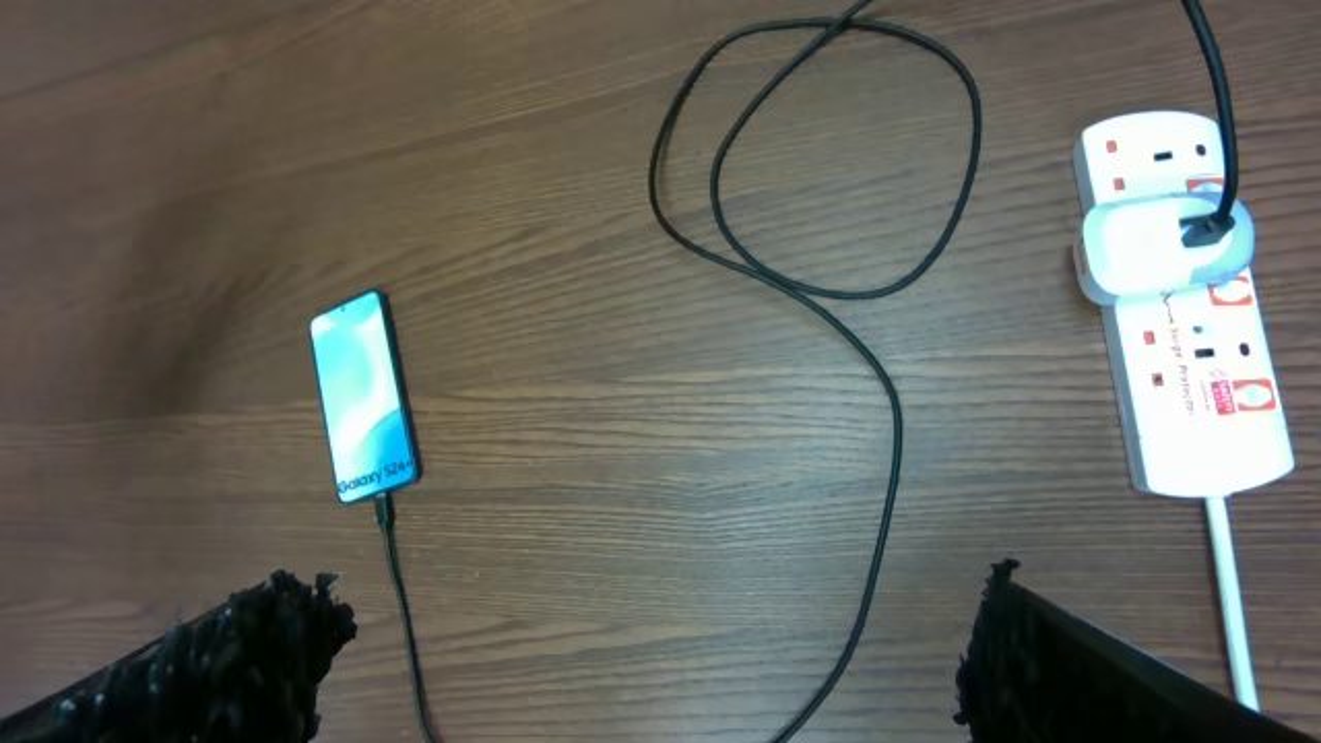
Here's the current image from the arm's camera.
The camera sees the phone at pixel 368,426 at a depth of 51.5 centimetres.
